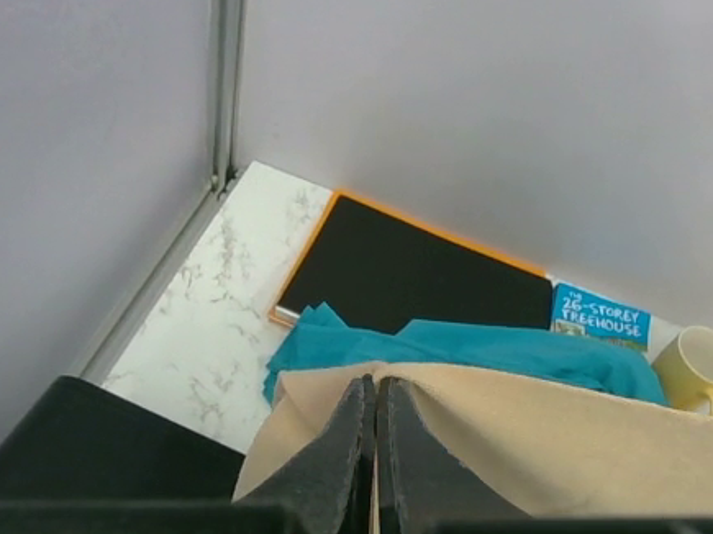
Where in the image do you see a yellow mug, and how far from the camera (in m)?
(695, 367), 0.744 m

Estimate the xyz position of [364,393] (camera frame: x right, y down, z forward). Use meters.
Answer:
(0.002, 0.026, 0.131)

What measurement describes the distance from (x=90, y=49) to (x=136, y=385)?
0.321 metres

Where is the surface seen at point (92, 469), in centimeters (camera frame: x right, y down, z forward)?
(-17.6, 13.5, 42.5)

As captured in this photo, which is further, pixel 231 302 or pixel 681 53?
pixel 231 302

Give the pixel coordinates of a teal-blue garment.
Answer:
(474, 351)

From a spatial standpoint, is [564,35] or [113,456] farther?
[564,35]

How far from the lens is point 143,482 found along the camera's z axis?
42.5 cm

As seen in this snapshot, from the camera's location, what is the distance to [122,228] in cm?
70.6

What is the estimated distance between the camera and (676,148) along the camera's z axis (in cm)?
69.9

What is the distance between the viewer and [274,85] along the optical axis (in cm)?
80.9

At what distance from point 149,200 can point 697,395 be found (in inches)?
26.07

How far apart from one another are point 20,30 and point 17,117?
0.061 metres

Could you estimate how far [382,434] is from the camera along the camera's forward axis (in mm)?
108

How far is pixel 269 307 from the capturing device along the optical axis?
0.718 m

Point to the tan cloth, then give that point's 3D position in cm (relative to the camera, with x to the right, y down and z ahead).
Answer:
(638,457), at (8.4, 5.7, 18.5)

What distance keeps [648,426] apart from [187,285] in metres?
0.630

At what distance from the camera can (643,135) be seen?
70.1cm

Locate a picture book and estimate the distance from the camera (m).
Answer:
[600,315], 0.823 m

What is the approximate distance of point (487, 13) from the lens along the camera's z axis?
66.5cm

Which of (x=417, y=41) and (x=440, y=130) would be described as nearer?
(x=417, y=41)
